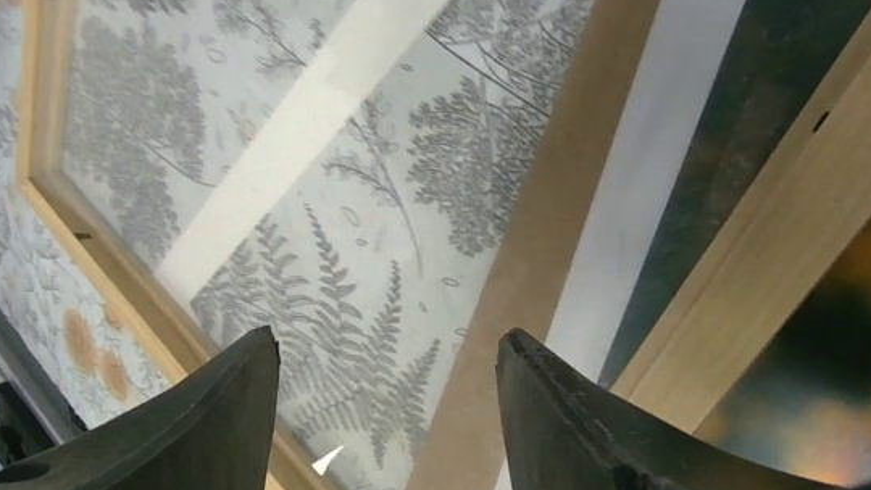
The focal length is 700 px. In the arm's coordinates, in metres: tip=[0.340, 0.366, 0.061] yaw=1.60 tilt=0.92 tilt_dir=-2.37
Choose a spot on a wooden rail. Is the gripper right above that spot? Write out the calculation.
Wooden rail: pixel (828, 186)
Where the gripper would land: (526, 285)
Gap right in the picture ≈ 0.068 m
Gap up in the picture ≈ 0.034 m
Picture right, in the arm's axes = (cos(yaw), sin(yaw)) = (cos(1.60), sin(1.60)) = (-0.029, 1.000)
Picture up, in the arm's axes = (-sin(yaw), cos(yaw)) = (-1.000, -0.029)
Move = gap right × picture right + gap up × picture up = 0.068 × (-0.029, 1.000) + 0.034 × (-1.000, -0.029) = (-0.036, 0.067) m
Target = tip + move = (0.340, 0.366) + (-0.036, 0.067) = (0.304, 0.433) m
Length of the move = √((-0.036)² + 0.067²) = 0.076 m
Lined up (within 0.02 m)? 0.076 ≥ 0.02, so no
